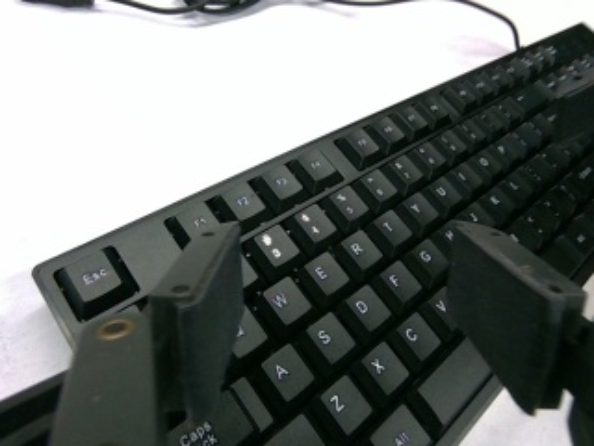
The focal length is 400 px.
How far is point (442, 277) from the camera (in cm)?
16.7
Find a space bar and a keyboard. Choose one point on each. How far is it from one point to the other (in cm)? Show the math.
Space bar: at (442, 394), depth ≈ 14.0 cm
Keyboard: at (359, 370), depth ≈ 13.6 cm
Offset across the image ≈ 3.1 cm
Depth offset = 14.0 − 13.6 = 0.4 cm
Straight-line distance = √(offset across the image² + depth offset²) = √(3.1² + 0.4²) = 3.1 cm
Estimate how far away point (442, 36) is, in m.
0.305
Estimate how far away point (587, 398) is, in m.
0.064
